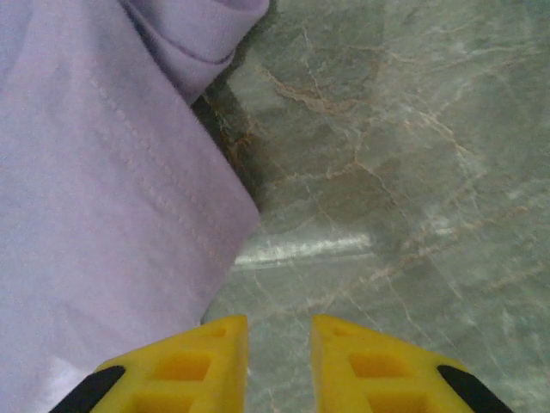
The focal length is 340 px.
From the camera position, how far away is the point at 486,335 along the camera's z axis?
12.8cm

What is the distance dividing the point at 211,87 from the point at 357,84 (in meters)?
0.043

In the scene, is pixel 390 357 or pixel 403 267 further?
pixel 403 267

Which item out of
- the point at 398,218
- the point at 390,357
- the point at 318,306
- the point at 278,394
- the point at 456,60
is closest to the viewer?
the point at 390,357

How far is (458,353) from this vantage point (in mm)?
133

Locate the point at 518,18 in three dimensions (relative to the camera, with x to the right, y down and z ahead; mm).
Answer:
(61, -47, 85)

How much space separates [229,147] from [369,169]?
0.148ft

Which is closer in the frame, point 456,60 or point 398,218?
point 456,60

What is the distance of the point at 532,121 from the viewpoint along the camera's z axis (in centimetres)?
9.4

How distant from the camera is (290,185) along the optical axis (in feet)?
0.368

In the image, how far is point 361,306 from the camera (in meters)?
0.130

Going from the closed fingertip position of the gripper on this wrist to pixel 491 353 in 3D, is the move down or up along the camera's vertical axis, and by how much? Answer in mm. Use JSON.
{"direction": "down", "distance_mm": 24}

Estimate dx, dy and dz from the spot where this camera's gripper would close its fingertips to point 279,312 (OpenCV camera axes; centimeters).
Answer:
(0.0, 0.9, 4.3)

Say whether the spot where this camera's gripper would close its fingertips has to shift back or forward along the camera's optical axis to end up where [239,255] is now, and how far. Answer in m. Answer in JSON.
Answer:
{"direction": "forward", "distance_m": 0.034}

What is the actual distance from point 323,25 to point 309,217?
0.194 feet

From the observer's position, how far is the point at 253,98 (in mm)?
102

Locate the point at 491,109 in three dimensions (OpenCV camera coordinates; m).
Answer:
(0.060, -0.027, 0.095)

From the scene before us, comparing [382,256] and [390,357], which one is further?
[382,256]

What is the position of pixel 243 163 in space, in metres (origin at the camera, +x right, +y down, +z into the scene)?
(-0.012, -0.013, 0.111)

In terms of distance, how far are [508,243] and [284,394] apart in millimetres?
117

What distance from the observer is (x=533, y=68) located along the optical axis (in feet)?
0.292

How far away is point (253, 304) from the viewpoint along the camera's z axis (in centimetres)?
13.7

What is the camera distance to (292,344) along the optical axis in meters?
0.143

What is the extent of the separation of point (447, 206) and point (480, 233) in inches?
0.62

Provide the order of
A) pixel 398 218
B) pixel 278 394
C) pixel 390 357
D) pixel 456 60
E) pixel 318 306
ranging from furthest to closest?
pixel 278 394, pixel 318 306, pixel 398 218, pixel 456 60, pixel 390 357

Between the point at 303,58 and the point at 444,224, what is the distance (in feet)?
0.229

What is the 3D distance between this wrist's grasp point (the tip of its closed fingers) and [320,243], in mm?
37
